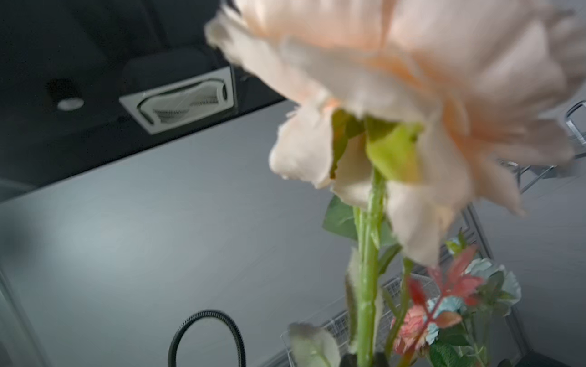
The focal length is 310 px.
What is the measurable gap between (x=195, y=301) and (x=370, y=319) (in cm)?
72.9

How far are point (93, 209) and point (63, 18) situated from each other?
1992 millimetres

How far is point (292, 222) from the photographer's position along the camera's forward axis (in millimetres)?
805

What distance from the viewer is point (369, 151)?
6.6 centimetres

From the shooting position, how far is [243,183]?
2.619 feet

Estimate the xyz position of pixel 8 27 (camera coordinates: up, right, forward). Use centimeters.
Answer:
(80.6, -155.7, 214.1)

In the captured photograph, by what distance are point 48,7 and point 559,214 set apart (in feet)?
8.83

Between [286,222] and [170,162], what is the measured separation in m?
0.29

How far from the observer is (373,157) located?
0.07 meters

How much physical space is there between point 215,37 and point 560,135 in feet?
0.26

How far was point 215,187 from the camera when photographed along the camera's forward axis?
2.577 feet

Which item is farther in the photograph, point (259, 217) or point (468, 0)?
point (259, 217)

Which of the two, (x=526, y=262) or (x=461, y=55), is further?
(x=526, y=262)

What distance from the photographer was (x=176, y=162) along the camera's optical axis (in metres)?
0.78

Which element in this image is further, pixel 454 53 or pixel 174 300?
pixel 174 300

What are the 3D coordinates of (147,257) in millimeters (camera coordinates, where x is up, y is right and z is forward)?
(-154, -306, 740)

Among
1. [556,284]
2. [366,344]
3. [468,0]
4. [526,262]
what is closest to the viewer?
[468,0]

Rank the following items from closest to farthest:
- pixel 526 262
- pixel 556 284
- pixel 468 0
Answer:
pixel 468 0 < pixel 556 284 < pixel 526 262

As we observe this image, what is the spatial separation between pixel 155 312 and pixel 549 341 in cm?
101.5

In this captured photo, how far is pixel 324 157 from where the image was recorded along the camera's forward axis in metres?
0.07

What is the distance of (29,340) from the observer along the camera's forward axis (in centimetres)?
68.9

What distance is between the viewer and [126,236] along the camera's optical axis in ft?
2.43

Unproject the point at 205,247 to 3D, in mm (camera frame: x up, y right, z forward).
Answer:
(-140, -194, 762)
